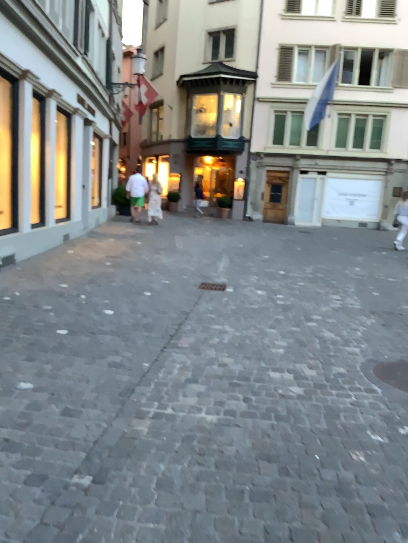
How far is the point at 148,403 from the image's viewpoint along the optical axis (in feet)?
9.02

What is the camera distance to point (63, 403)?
2654 mm

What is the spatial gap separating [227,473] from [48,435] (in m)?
0.93

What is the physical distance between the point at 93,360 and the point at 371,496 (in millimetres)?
2067

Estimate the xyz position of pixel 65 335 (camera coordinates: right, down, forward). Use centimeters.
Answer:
(-115, 58, 383)

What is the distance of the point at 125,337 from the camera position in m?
3.92

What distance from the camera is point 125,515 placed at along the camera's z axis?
5.85ft

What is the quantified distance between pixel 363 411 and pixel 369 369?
29.0 inches

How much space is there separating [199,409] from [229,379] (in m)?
0.48

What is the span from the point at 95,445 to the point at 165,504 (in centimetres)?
57

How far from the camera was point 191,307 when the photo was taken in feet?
15.9

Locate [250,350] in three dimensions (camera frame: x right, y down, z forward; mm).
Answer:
(387, 689, 3719)

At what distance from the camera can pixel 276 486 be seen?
200 cm

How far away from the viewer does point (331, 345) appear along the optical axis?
12.8 feet

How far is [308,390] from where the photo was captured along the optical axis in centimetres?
301

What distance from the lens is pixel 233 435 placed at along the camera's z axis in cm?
241

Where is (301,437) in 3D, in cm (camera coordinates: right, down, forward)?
(52, 91, 242)
